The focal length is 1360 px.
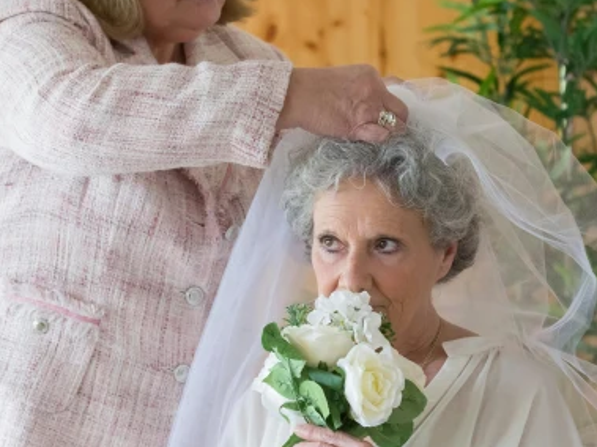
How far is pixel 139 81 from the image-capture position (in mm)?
2035

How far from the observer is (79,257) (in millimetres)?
2199

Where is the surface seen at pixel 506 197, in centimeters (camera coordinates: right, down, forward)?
(32, -4, 206)

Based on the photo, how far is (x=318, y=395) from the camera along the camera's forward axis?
1.72 metres

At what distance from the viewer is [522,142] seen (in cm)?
211

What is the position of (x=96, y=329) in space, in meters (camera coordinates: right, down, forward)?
(-0.32, 0.17, 2.18)

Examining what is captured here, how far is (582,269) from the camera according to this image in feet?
6.79

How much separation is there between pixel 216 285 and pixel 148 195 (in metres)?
0.19

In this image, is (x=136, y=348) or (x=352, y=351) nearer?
(x=352, y=351)

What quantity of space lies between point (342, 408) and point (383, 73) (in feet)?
9.69

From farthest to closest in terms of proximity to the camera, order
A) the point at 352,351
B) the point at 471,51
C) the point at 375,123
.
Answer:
the point at 471,51 → the point at 375,123 → the point at 352,351

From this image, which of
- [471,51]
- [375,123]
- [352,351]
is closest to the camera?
[352,351]

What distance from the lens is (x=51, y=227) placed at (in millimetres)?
2204

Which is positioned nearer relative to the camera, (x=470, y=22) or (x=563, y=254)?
(x=563, y=254)

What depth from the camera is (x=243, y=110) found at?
6.50 feet

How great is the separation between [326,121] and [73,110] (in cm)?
38

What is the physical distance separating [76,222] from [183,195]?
0.19 metres

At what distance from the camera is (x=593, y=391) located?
2.06 metres

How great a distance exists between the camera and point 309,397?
5.74ft

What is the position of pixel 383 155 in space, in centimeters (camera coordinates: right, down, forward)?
(13, -10, 205)

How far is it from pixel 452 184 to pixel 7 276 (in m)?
0.72

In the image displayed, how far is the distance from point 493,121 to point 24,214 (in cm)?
77

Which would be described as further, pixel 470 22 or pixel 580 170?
pixel 470 22
